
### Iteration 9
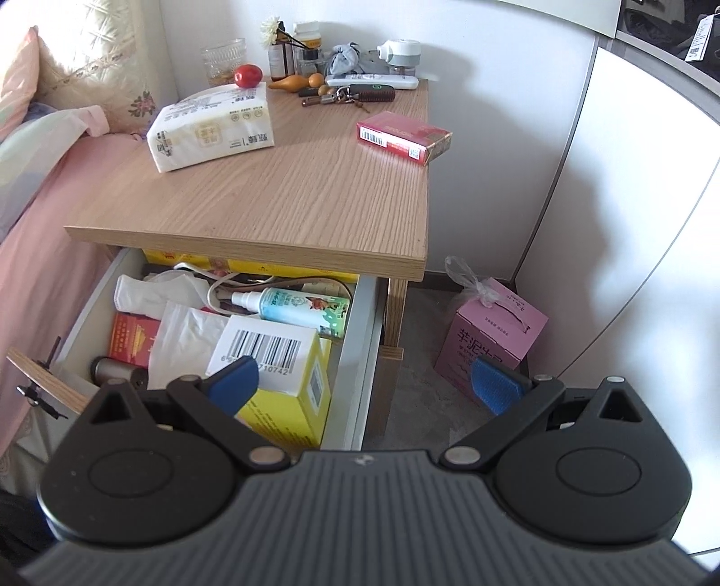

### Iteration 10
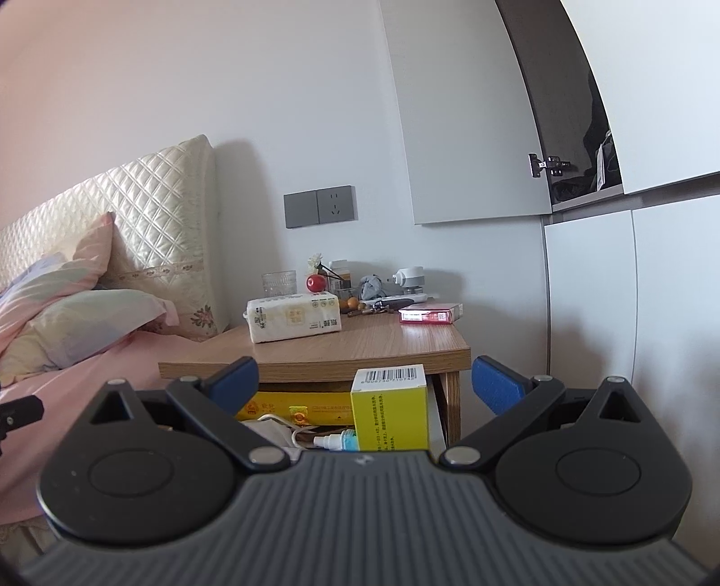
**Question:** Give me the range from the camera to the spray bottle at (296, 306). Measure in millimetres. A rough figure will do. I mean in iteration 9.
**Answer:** 335

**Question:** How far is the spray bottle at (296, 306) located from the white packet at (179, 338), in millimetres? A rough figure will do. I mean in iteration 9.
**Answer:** 127

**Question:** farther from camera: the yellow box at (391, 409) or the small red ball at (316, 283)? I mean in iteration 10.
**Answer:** small red ball

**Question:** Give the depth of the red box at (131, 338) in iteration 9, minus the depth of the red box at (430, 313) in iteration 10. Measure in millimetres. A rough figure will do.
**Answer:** -171

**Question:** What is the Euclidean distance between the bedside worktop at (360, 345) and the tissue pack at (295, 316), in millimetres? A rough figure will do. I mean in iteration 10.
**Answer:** 121

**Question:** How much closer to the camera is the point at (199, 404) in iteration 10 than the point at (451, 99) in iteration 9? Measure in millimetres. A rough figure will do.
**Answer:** 482

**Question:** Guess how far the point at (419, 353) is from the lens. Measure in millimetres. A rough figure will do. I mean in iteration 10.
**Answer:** 350

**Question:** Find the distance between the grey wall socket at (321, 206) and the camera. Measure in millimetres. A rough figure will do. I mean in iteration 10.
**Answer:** 815

